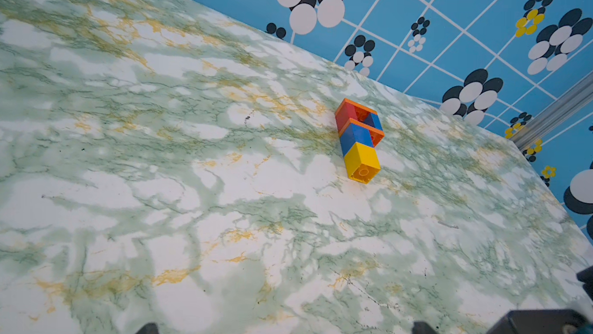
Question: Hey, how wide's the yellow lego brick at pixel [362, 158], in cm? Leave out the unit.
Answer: 5.2

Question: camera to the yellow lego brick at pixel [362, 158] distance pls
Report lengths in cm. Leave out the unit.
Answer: 39.2

